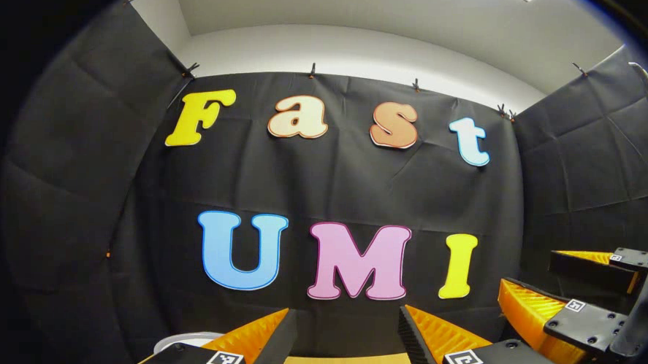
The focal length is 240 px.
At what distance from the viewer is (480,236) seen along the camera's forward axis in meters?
0.60

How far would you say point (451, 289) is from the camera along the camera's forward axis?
56.9 cm

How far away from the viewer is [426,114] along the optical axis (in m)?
0.68

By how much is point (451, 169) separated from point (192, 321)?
1029 mm

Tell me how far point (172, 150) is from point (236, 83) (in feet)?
1.11

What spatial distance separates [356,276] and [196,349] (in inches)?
22.62

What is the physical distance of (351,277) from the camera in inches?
22.60

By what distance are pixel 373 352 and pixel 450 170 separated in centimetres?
70.1

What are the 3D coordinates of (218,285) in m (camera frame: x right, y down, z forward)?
(-0.325, 0.337, 0.576)

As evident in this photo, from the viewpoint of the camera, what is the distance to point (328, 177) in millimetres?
634

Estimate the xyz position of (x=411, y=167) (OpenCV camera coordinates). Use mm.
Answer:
(256, -54, 645)

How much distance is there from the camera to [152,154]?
0.66 m

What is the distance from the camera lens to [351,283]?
57.1 cm

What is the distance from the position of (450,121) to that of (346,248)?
577 mm

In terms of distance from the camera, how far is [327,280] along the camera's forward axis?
573mm

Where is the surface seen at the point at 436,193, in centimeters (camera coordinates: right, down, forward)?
(33.4, 3.3, 63.0)

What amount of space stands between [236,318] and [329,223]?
0.45 metres

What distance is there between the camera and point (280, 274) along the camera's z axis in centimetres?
58.0
